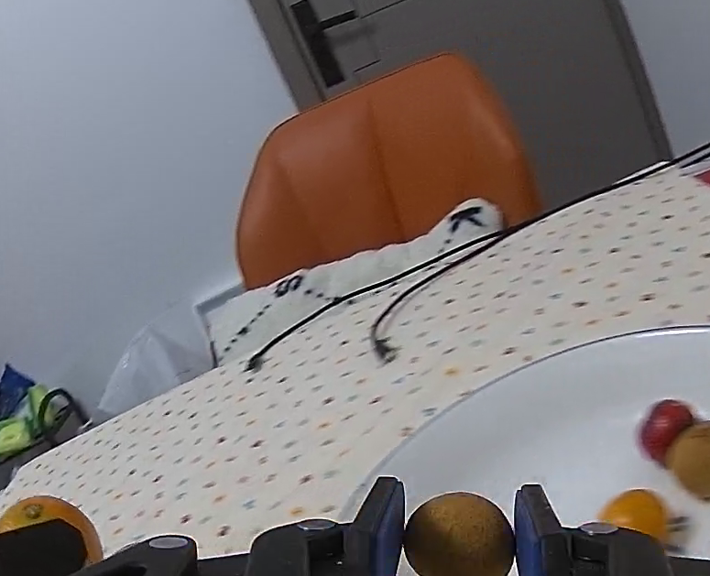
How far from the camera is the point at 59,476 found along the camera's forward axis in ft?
1.892

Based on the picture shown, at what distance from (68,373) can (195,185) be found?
2.359 feet

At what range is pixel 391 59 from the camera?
168.9 cm

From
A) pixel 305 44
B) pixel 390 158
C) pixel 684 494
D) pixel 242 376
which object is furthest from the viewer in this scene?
pixel 305 44

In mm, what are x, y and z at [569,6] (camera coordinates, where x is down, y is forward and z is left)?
(-750, 1631, -537)

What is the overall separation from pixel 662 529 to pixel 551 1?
1.701m

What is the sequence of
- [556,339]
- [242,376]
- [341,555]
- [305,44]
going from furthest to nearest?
1. [305,44]
2. [242,376]
3. [556,339]
4. [341,555]

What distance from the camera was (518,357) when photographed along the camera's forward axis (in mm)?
387

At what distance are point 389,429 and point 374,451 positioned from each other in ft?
0.064

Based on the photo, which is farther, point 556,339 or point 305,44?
point 305,44

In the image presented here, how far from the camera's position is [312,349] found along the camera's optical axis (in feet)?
1.838

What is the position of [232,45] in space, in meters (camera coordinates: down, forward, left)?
(-0.629, 1.692, 0.333)

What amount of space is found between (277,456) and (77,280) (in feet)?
5.462

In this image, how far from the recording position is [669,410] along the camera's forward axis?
0.235m

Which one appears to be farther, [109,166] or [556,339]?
[109,166]

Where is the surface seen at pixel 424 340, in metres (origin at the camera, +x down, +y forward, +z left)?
(0.036, 0.474, -0.048)

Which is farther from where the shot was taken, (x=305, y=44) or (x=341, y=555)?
(x=305, y=44)

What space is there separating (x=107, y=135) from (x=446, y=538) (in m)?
1.855

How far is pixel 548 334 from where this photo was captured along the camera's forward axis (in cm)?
39.6

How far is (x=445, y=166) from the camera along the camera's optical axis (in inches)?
36.63

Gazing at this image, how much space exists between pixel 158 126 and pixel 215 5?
35.2 cm

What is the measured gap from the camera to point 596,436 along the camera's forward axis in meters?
0.271

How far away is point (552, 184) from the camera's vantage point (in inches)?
70.17
